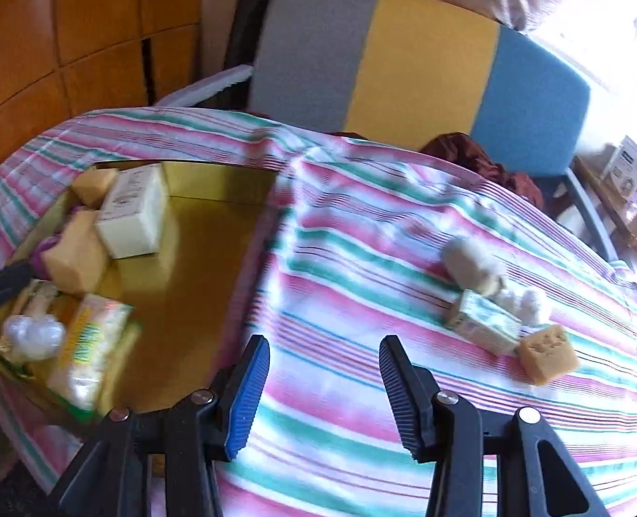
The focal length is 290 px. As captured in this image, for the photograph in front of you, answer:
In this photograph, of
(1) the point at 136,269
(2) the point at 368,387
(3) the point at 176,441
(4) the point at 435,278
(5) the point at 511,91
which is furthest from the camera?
(5) the point at 511,91

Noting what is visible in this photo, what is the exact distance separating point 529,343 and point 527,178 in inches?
22.14

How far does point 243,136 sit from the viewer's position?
0.431 metres

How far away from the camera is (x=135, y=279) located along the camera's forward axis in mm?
239

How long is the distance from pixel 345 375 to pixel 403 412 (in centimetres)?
13.5

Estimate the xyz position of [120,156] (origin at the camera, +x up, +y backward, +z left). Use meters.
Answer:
(0.175, -0.385, 0.338)

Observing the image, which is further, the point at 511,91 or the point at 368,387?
the point at 511,91

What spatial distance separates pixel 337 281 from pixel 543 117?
87.1 centimetres

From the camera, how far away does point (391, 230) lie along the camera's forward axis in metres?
0.312

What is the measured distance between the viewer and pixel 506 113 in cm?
64.4

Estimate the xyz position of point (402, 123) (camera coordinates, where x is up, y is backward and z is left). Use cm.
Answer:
(41.6, -78.8, -25.6)

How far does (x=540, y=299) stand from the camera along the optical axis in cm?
23.9

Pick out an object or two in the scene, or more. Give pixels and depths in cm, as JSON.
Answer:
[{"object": "dark red cloth", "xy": [481, 162], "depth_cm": 52.3}, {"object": "tan sponge cube", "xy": [547, 352], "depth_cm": 20.9}, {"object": "green-yellow snack bag", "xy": [90, 350], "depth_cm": 15.7}, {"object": "small green box", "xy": [483, 322], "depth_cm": 22.4}, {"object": "white box", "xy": [135, 213], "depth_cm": 22.5}, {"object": "gold tin tray", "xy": [198, 274], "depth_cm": 25.1}]

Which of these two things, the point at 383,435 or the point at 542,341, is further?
the point at 542,341

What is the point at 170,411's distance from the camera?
0.066 meters

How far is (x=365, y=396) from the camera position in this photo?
0.199 meters

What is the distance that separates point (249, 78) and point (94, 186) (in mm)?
830

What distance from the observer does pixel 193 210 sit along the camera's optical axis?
306 millimetres
